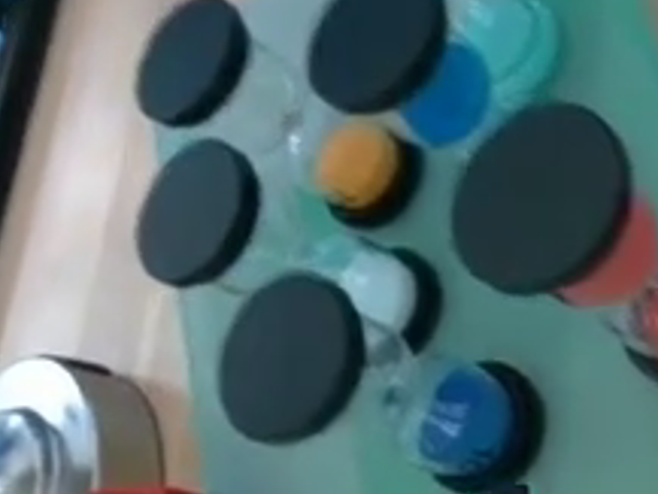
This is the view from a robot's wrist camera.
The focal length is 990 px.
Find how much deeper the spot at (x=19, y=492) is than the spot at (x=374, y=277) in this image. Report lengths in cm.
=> 6.9 centimeters
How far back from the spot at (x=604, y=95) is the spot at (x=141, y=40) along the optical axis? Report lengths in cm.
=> 23.0 centimeters
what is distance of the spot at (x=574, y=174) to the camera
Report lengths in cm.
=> 21.7 centimeters
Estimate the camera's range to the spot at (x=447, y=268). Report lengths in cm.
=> 36.8 centimeters
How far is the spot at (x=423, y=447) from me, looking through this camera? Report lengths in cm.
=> 30.5 centimeters
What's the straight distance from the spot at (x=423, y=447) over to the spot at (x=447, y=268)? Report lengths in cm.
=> 8.5 centimeters
